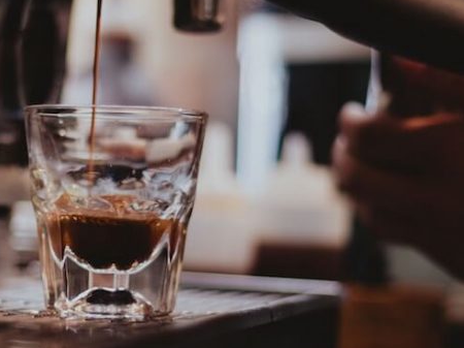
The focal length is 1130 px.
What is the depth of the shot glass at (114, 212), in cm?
57.1
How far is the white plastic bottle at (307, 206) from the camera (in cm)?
124.1
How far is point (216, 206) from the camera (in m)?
1.194
